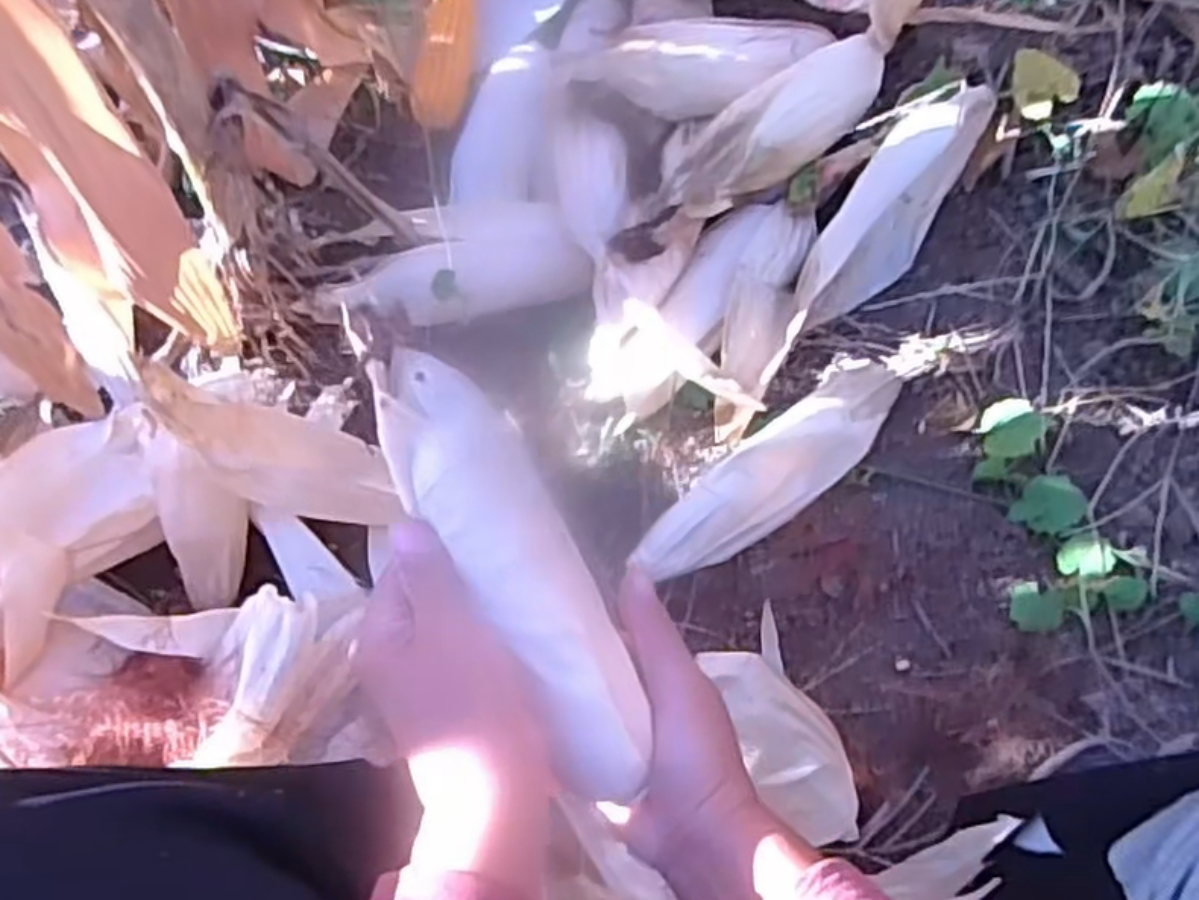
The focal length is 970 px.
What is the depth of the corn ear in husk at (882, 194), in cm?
74.4
